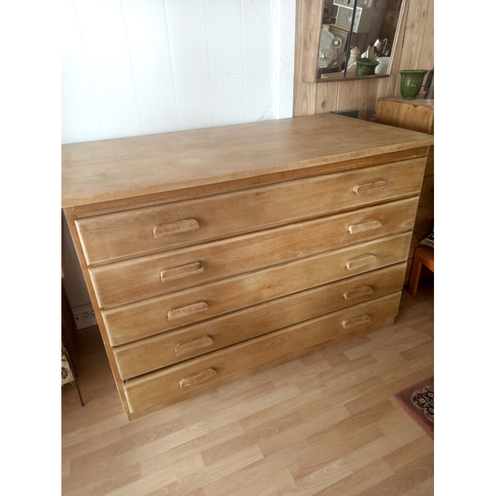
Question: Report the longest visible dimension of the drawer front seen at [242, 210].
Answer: 1.14 meters.

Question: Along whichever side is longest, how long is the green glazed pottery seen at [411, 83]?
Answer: 0.15 meters.

